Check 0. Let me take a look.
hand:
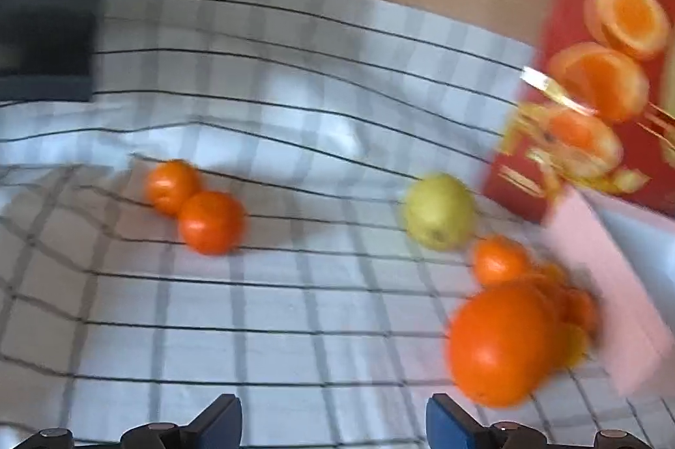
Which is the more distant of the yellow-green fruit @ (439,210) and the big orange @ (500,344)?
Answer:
the yellow-green fruit
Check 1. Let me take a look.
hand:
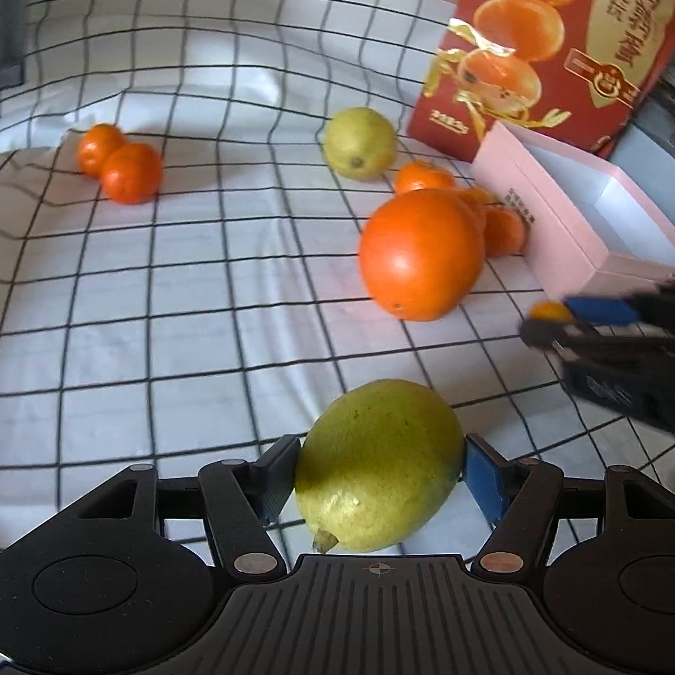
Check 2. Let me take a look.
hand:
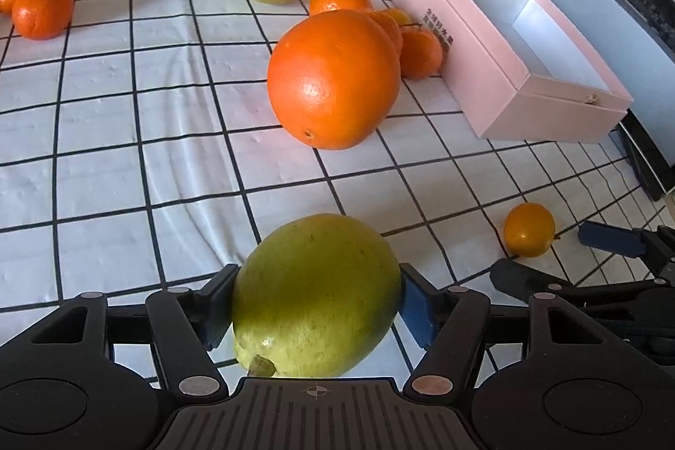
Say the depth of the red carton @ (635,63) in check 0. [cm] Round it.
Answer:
about 35 centimeters
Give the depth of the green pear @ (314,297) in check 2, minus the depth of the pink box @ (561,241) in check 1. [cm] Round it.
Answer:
-17 centimeters
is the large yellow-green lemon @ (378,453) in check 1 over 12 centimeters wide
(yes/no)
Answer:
no
